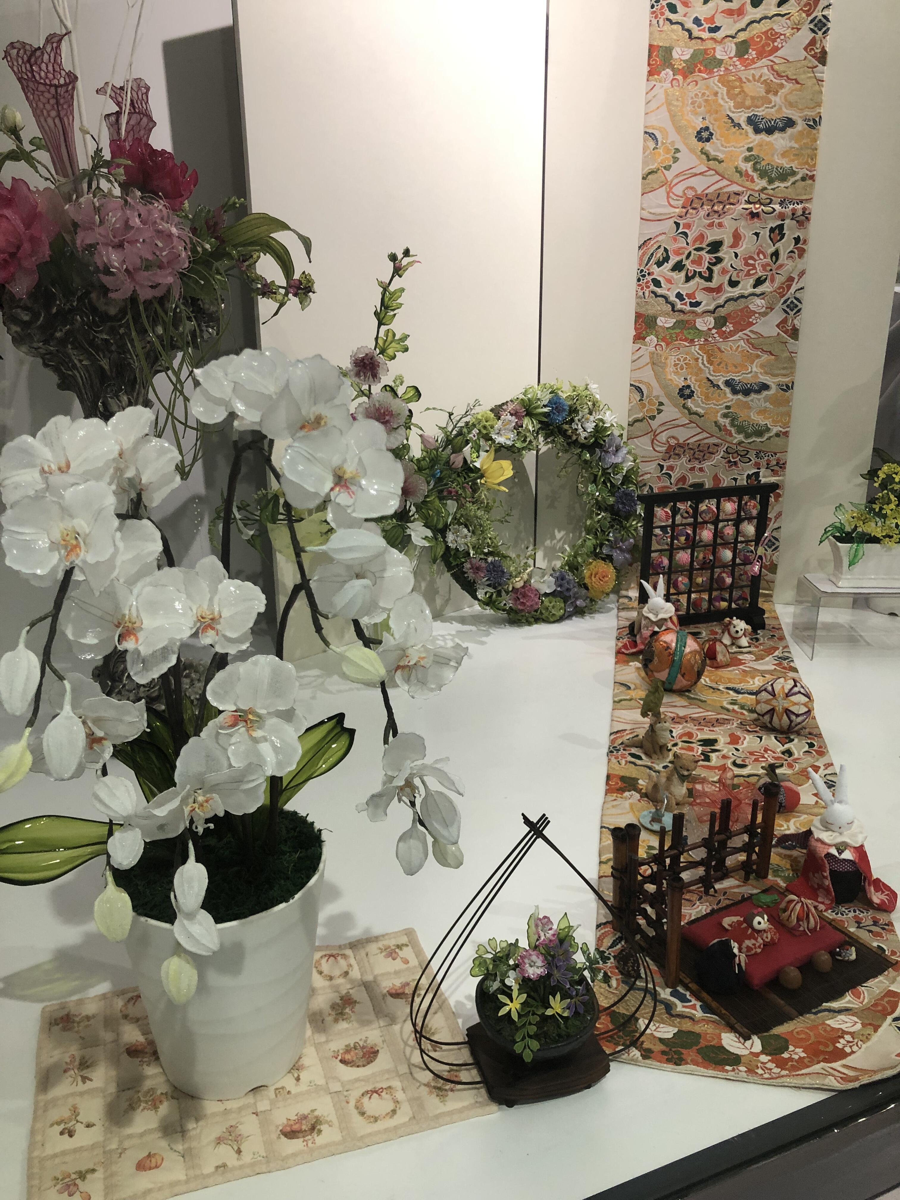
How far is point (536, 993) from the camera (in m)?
0.768
